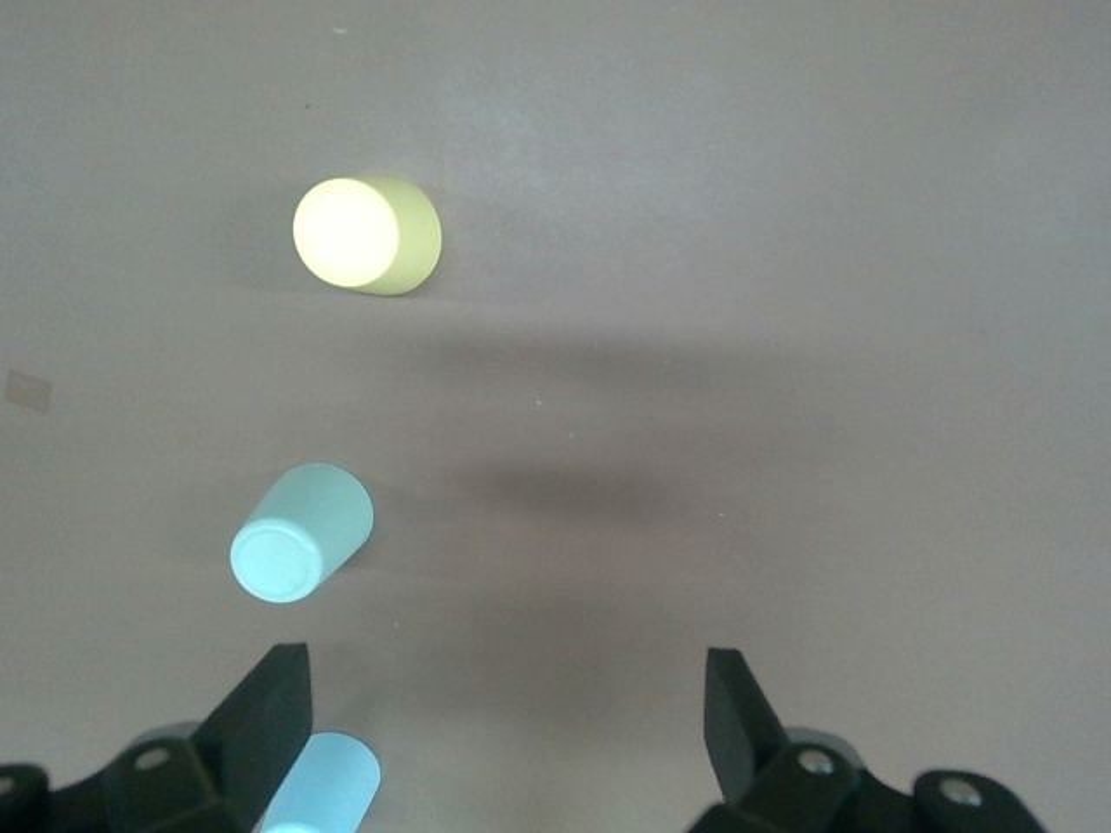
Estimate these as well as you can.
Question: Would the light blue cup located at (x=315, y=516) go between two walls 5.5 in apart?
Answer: Yes.

